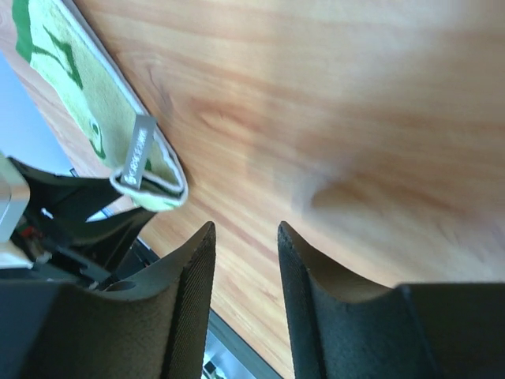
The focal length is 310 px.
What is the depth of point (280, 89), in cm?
11.6
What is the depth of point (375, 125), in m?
0.10
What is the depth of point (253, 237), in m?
0.21
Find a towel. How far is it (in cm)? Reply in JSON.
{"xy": [58, 43], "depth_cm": 21.1}
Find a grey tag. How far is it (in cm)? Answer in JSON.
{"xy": [140, 144], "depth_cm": 18.3}
